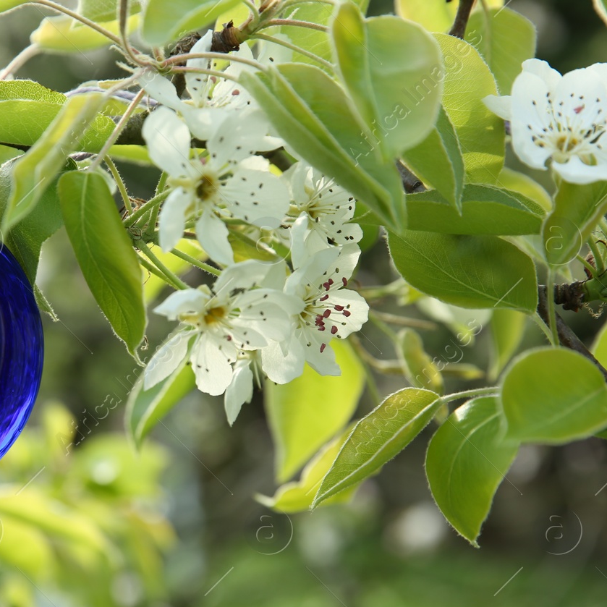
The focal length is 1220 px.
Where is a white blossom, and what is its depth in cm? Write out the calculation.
Position in the image: (214, 179)
Opposite edges: (161, 109), (262, 227)
Span in pixels = √((262 − 161)² + (227 − 109)²) = 155 px
True span ≈ 3.3 cm
Distance = focal length × true span ÷ span in pixels = 1220 × 3.3 ÷ 155 = 26.0 cm
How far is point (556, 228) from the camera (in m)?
0.270
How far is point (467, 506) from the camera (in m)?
0.275
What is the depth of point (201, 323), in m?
0.276
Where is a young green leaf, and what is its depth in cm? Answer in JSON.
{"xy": [8, 115], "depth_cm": 27.1}
